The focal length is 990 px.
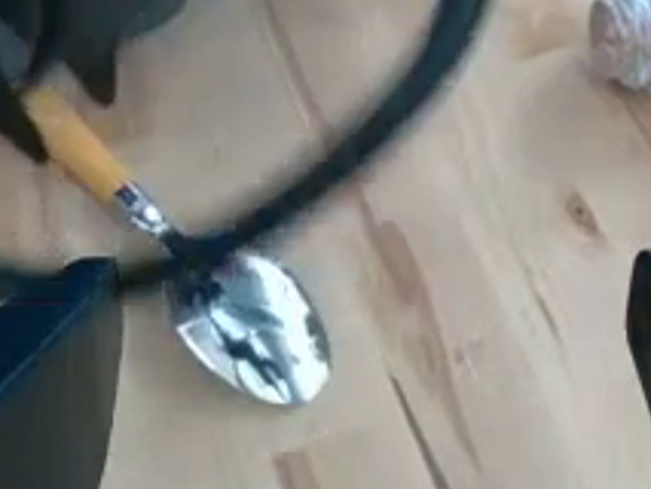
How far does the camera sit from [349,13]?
39.2cm

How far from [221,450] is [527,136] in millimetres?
156

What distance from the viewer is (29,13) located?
0.19 m

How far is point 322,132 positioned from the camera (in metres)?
0.37

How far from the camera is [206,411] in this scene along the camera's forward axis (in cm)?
32.0

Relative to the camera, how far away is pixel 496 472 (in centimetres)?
30.9

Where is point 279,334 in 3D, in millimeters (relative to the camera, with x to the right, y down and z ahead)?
(-15, 28, 323)

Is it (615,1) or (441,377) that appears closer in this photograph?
(441,377)

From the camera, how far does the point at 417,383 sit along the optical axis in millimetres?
322

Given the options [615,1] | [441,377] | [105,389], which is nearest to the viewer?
[105,389]

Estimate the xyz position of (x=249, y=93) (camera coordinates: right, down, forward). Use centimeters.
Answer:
(-2.9, -5.8, 37.6)

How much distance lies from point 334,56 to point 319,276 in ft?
0.31

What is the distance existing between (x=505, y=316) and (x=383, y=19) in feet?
0.43

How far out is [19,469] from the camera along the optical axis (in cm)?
8.0

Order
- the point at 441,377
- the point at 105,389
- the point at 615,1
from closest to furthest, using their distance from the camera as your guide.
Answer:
the point at 105,389 < the point at 441,377 < the point at 615,1

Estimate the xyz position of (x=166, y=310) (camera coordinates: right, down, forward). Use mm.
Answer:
(-53, 21, 334)

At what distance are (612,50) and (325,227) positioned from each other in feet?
0.40

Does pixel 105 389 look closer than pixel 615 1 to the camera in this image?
Yes

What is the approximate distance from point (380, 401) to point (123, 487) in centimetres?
8.3

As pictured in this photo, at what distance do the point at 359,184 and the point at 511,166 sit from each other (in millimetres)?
55

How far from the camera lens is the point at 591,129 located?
1.197 ft

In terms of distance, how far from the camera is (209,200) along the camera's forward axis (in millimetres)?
355
